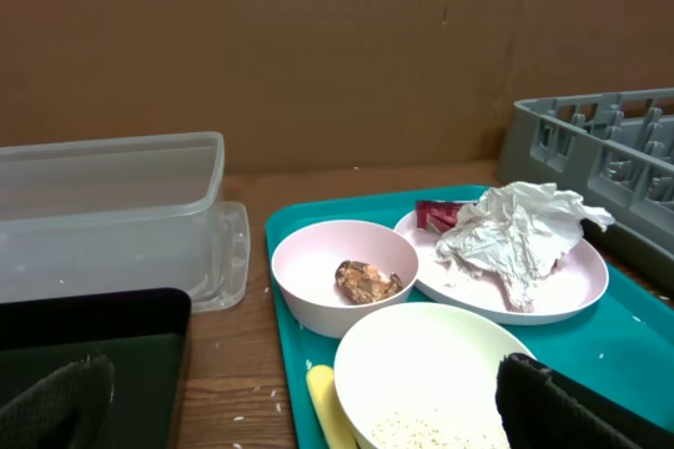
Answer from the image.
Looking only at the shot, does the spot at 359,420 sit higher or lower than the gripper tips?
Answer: Lower.
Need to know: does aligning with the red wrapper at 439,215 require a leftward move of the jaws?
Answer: No.
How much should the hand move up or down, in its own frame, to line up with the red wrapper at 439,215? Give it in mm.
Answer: 101 millimetres down.
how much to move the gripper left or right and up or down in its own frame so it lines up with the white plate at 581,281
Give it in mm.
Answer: 239 millimetres right and 125 millimetres down.
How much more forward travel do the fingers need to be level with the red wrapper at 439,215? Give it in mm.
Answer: 307 millimetres.
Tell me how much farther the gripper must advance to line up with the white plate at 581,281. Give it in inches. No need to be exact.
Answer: 9 inches.
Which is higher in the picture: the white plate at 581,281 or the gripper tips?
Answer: The white plate at 581,281.
